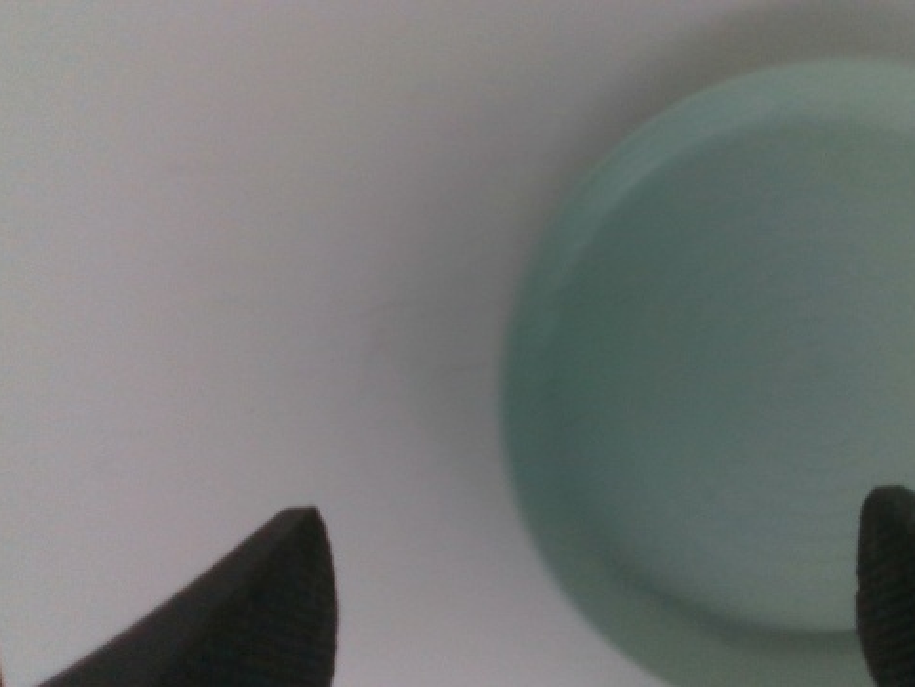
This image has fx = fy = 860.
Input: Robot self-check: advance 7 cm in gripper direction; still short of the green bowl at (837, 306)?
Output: Yes
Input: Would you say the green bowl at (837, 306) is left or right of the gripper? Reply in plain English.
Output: Right, no doubt.
